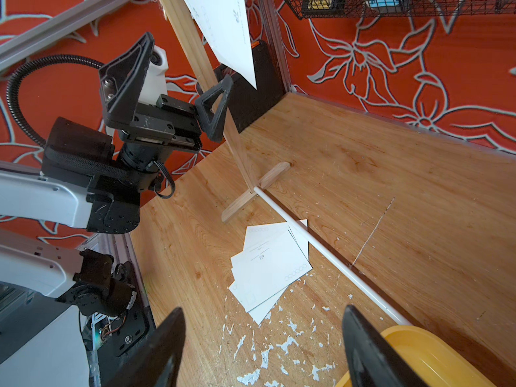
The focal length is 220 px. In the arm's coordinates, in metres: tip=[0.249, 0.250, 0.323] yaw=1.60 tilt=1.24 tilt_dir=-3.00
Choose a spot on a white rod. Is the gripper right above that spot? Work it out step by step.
White rod: at (294, 223)
Spot straight below the gripper: (330, 386)
Error right in the image: about -0.025 m
Error up in the image: about 0.246 m
Image right, in the arm's axes = (cos(yaw), sin(yaw)) = (cos(1.60), sin(1.60)) = (-0.029, 1.000)
Image up, in the arm's axes = (-sin(yaw), cos(yaw)) = (-1.000, -0.029)
Move = error right * image right + error up * image up = -0.025 * (-0.029, 1.000) + 0.246 * (-1.000, -0.029) = (-0.245, -0.032) m
Target = tip + move = (0.249, 0.250) + (-0.245, -0.032) = (0.004, 0.218) m
Length of the move = sqrt((-0.245)^2 + (-0.032)^2) = 0.247 m
Lined up (within 0.02 m)? 0.247 >= 0.02, so no
